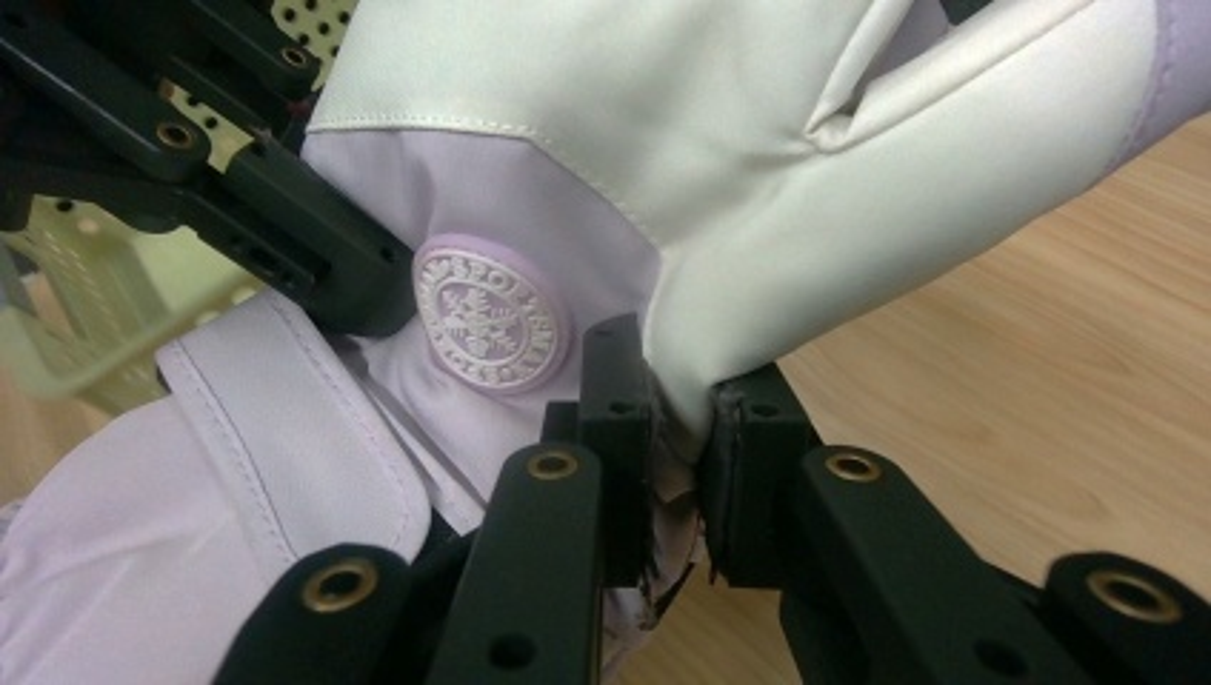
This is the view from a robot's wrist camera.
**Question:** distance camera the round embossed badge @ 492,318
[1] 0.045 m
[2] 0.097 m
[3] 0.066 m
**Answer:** 2

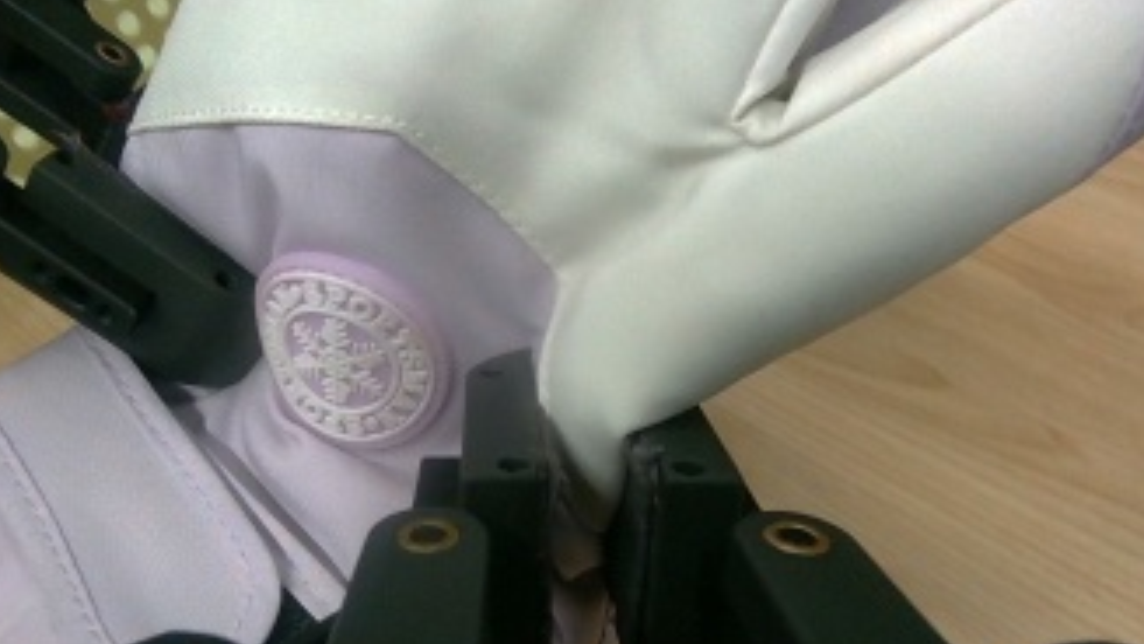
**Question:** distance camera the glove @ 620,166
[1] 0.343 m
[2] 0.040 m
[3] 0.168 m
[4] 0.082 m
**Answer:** 4

